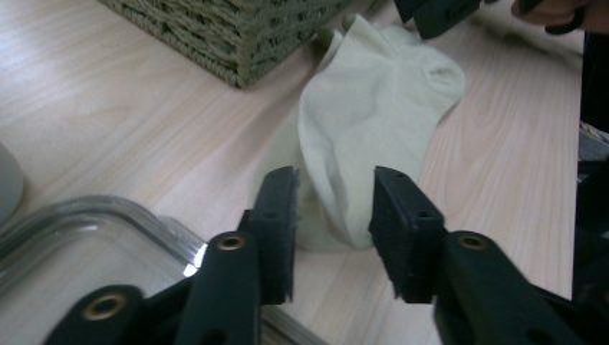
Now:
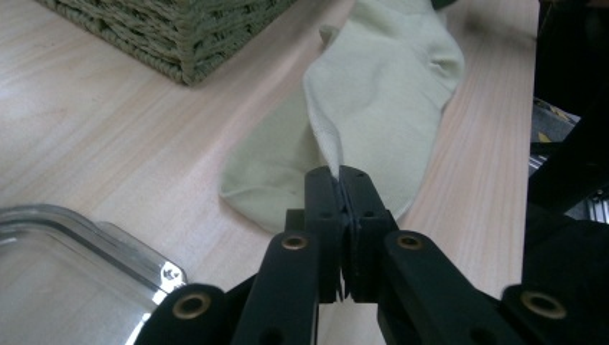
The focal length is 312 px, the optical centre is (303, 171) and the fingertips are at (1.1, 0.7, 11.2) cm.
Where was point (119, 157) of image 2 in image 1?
[178, 155]
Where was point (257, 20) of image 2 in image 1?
[307, 28]
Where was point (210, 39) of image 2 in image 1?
[265, 45]
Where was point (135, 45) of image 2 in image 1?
[194, 48]
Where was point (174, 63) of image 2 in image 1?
[230, 67]
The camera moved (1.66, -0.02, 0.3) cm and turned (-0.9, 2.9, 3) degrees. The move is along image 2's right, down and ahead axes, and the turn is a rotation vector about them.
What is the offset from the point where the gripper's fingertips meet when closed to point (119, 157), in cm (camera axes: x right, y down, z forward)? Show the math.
Same point in image 1: (178, 155)
Lens distortion: small
Without the rotation = (178, 155) rotated by (0.9, -2.9, -3) degrees = (158, 157)
Shift in x = 158 - 119 = 39 px
Pixels from centre = 158 - 303 = -145 px
Depth = (focal length * move right - pixels from centre * move ahead) / shift = (312 * 1.66 - (-145) * 0.3) / 39 = (517.92 - (-43.5)) / 39 = 561.42 / 39 = 14.4 cm
Right of the camera = (x - centre x) * depth / focal length = (119 - 303) * 14.4 / 312 = -8.5 cm
Down from the camera = (y - centre y) * depth / focal length = (157 - 171) * 14.4 / 312 = -0.6 cm
From the fingertips = (right, down, depth) - fingertips = (-8.5, -0.6, 14.4) - (1.1, 0.7, 11.2) = (-9.6, -1.3, 3.2) cm
Is that point where the fingertips would close? no
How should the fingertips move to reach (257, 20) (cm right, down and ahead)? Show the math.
Same point in image 1: (307, 28)
Lens distortion: small
Without the rotation = (307, 28) rotated by (0.9, -2.9, -3) degrees = (283, 22)
Shift in x = 283 - 257 = 26 px
Pixels from centre = 283 - 303 = -20 px
Depth = (focal length * move right - pixels from centre * move ahead) / shift = (312 * 1.66 - (-20) * 0.3) / 26 = (517.92 - (-6)) / 26 = 523.92 / 26 = 20.2 cm
Right of the camera = (x - centre x) * depth / focal length = (257 - 303) * 20.2 / 312 = -3.0 cm
Down from the camera = (y - centre y) * depth / focal length = (20 - 171) * 20.2 / 312 = -9.8 cm
From the fingertips = (right, down, depth) - fingertips = (-3.0, -9.8, 20.2) - (1.1, 0.7, 11.2) = (-4.1, -10.5, 9.0) cm
Is that point where the fingertips would close? no
